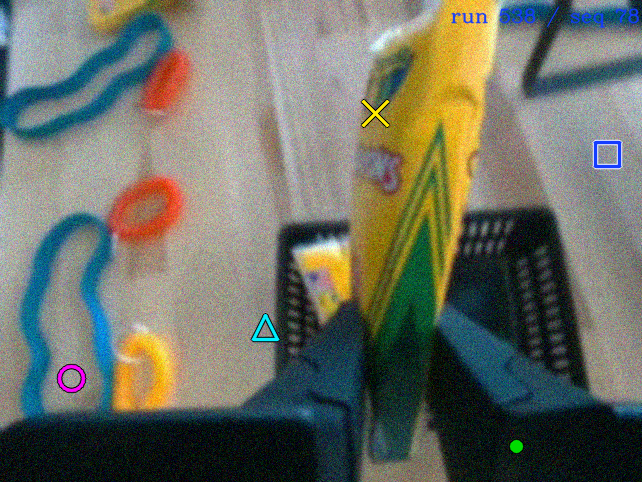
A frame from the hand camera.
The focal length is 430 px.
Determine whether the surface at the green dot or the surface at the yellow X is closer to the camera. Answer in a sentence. Between the surface at the yellow X and the surface at the green dot, the nearer to the camera turns out to be the surface at the green dot.
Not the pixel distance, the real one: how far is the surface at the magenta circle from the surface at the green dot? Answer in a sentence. The actual distance between the surface at the magenta circle and the surface at the green dot is close to 32.1 centimetres.
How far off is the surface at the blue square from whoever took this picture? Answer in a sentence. The surface at the blue square has a depth from the camera of 28.4 centimetres.
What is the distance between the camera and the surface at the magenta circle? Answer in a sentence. The camera is separated from the surface at the magenta circle by 30.3 centimetres.
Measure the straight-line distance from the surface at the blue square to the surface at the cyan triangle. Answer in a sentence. The straight-line distance between the surface at the blue square and the surface at the cyan triangle is 26.3 centimetres.
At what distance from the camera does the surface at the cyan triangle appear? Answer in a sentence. The camera's distance to the surface at the cyan triangle comes out to 29.0 centimetres.
